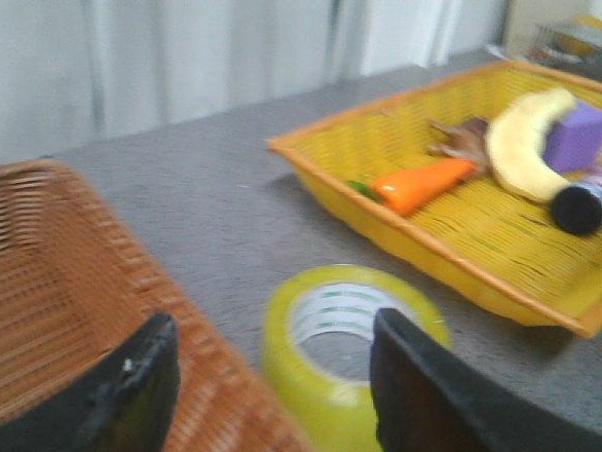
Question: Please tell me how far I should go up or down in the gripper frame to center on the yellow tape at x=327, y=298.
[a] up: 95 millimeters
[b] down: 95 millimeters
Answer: b

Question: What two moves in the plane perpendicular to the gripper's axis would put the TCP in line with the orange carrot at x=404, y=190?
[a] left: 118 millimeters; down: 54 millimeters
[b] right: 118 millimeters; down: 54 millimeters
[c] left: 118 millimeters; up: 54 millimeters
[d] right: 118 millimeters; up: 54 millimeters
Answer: b

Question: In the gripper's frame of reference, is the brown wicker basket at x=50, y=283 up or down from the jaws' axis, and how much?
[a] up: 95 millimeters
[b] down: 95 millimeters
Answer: b

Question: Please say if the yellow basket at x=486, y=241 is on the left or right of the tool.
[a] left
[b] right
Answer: b

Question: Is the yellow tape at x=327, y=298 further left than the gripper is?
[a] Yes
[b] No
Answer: b

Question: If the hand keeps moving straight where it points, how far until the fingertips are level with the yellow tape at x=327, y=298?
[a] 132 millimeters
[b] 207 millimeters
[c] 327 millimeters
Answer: b

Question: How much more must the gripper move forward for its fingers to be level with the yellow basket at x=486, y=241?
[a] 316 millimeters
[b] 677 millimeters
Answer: a

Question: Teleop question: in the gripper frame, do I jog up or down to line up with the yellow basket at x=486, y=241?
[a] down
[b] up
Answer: a

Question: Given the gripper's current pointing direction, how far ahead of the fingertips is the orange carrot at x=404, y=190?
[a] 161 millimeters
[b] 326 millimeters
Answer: b

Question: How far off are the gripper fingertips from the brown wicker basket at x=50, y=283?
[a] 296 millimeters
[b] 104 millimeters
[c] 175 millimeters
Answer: a

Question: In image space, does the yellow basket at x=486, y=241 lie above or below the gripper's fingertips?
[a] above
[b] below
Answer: a

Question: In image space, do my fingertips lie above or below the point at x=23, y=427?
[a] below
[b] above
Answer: b

